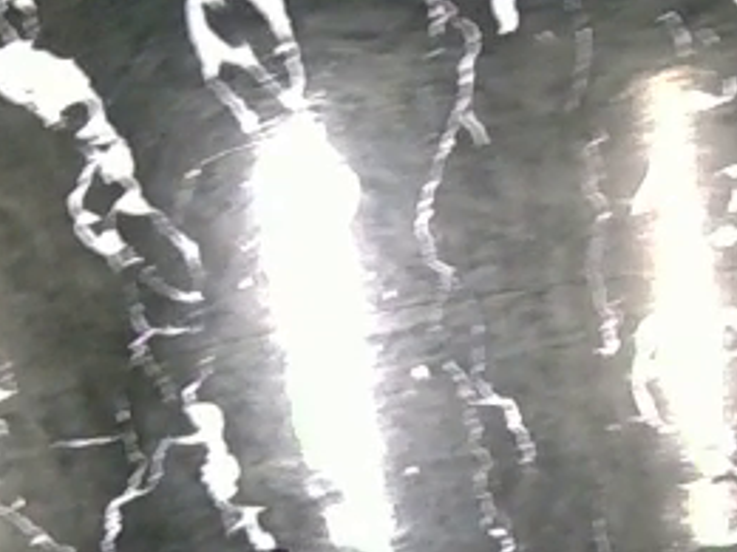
**Question:** Please determine how far apart the point at (471, 465) and the point at (236, 499) are. Give it in inches. Number only.
**Answer:** 2.8

**Question:** Let me know the depth of the point at (471, 465). Give it in inches. Number only.
**Answer:** 13.2

**Question:** How far is the point at (168, 69) from where the picture was taken (inches)? Number only.
**Answer:** 11.9

**Question:** Check: the point at (137, 264) nearer than 6.1 inches to camera? Reply YES or NO.
**Answer:** NO

**Question:** What's the z-distance of the point at (364, 236) from the camera (inches)? Number only.
**Answer:** 12.6

**Question:** Find the depth of the point at (194, 103). Give it in inches. Number only.
**Answer:** 12.0

**Question:** Give the 3D distance separating the point at (214, 202) and the point at (137, 264). Give it in inches. Number only.
**Answer:** 1.0

**Question:** Quick one: depth of the point at (214, 202) (inches)? Number only.
**Answer:** 12.1

